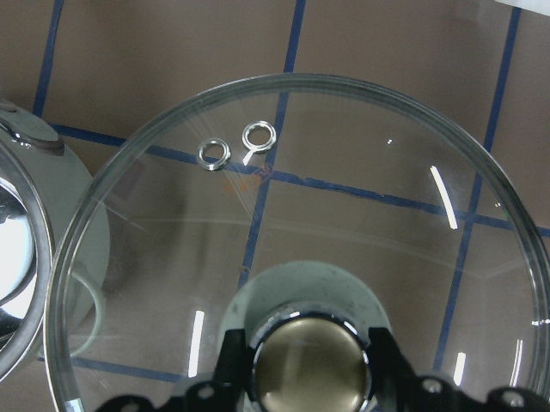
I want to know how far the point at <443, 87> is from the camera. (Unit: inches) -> 17.1 in
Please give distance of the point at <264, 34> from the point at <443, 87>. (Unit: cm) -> 20.4 cm
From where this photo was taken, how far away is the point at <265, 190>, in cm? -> 44.2 cm
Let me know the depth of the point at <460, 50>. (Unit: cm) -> 43.4 cm
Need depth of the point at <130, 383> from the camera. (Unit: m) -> 0.382 m
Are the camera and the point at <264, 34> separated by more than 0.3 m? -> Yes
